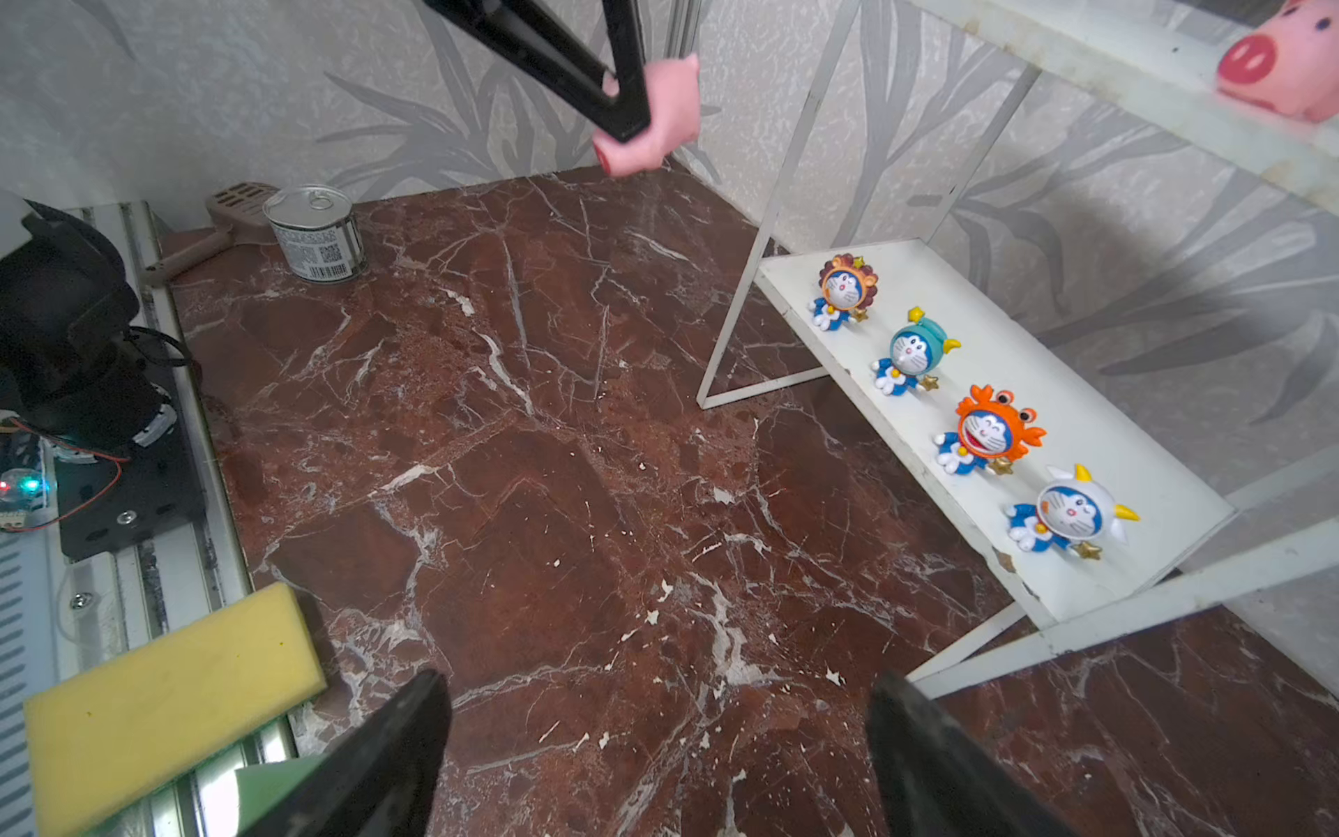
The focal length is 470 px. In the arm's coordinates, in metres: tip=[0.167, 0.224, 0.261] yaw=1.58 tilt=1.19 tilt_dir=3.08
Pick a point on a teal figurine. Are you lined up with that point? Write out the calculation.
Teal figurine: at (918, 347)
Spot straight below the gripper: (577, 804)
Error right in the image: about 0.172 m
Error up in the image: about 0.188 m
Image right, in the arm's axes = (cos(yaw), sin(yaw)) = (cos(1.58), sin(1.58)) = (-0.009, 1.000)
Image up, in the arm's axes = (-sin(yaw), cos(yaw)) = (-1.000, -0.009)
Move = error right * image right + error up * image up = 0.172 * (-0.009, 1.000) + 0.188 * (-1.000, -0.009) = (-0.190, 0.170) m
New position = tip + move = (0.167, 0.224) + (-0.190, 0.170) = (-0.023, 0.394) m
Length of the move = sqrt((-0.190)^2 + 0.170^2) = 0.255 m
Lined up (within 0.02 m)? 0.255 >= 0.02, so no
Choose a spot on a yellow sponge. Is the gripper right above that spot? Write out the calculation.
Yellow sponge: at (132, 722)
Spot straight below the gripper: (577, 804)
Error right in the image: about -0.239 m
Error up in the image: about 0.030 m
Image right, in the arm's axes = (cos(yaw), sin(yaw)) = (cos(1.58), sin(1.58)) = (-0.009, 1.000)
Image up, in the arm's axes = (-sin(yaw), cos(yaw)) = (-1.000, -0.009)
Move = error right * image right + error up * image up = -0.239 * (-0.009, 1.000) + 0.030 * (-1.000, -0.009) = (-0.028, -0.239) m
New position = tip + move = (0.167, 0.224) + (-0.028, -0.239) = (0.139, -0.015) m
Length of the move = sqrt((-0.028)^2 + (-0.239)^2) = 0.241 m
Lined up (within 0.02 m)? 0.241 >= 0.02, so no
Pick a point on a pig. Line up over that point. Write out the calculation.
Pig: at (671, 77)
Spot straight below the gripper: (577, 804)
Error right in the image: about 0.003 m
Error up in the image: about 0.192 m
Image right, in the arm's axes = (cos(yaw), sin(yaw)) = (cos(1.58), sin(1.58)) = (-0.009, 1.000)
Image up, in the arm's axes = (-sin(yaw), cos(yaw)) = (-1.000, -0.009)
Move = error right * image right + error up * image up = 0.003 * (-0.009, 1.000) + 0.192 * (-1.000, -0.009) = (-0.192, 0.001) m
New position = tip + move = (0.167, 0.224) + (-0.192, 0.001) = (-0.025, 0.225) m
Length of the move = sqrt((-0.192)^2 + 0.001^2) = 0.192 m
Lined up already (within 0.02 m)? 0.192 >= 0.02, so no
